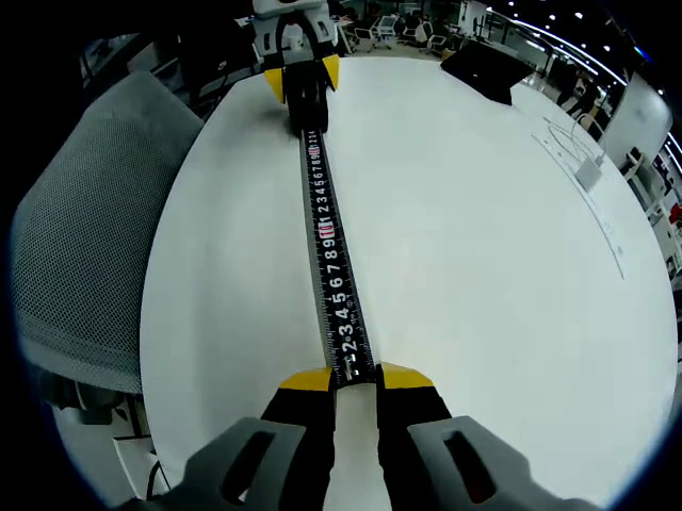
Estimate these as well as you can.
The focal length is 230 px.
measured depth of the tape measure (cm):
13
